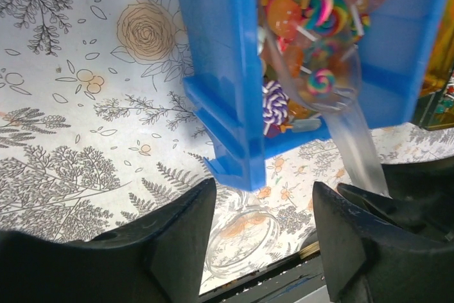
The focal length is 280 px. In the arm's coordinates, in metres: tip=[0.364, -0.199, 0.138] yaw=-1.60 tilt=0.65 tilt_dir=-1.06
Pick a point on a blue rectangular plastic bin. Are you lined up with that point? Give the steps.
Blue rectangular plastic bin: at (223, 93)
Spot straight below the gripper: (251, 174)
Gap right in the image ~ 0.002 m
Gap up in the image ~ 0.038 m
Image right, in the arm's axes = (cos(yaw), sin(yaw)) = (cos(-1.60), sin(-1.60)) = (-0.029, -1.000)
Image up, in the arm's axes = (-sin(yaw), cos(yaw)) = (1.000, -0.029)
Move = gap right * image right + gap up * image up = 0.002 * (-0.029, -1.000) + 0.038 * (1.000, -0.029) = (0.038, -0.003) m
Goal = tip + move = (0.364, -0.199) + (0.038, -0.003) = (0.402, -0.202) m
Length of the move = sqrt(0.038**2 + (-0.003)**2) = 0.038 m
Lined up (within 0.02 m)? 0.038 >= 0.02, so no
